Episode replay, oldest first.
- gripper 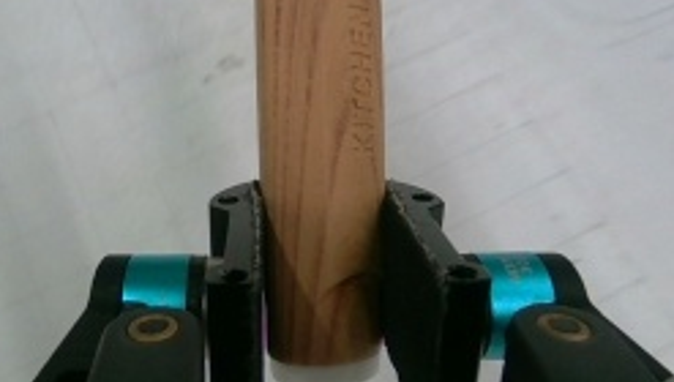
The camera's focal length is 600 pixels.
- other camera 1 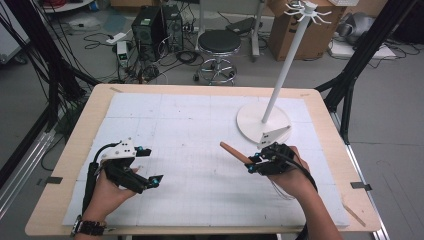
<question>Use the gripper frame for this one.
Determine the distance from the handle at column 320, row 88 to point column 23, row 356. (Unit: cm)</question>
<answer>13.2 centimetres</answer>
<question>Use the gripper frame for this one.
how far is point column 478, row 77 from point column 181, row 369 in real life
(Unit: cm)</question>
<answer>17.0 centimetres</answer>
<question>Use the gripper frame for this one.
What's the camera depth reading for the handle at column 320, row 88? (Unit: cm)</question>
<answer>9.1 centimetres</answer>
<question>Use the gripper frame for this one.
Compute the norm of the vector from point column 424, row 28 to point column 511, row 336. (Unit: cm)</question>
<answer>16.0 centimetres</answer>
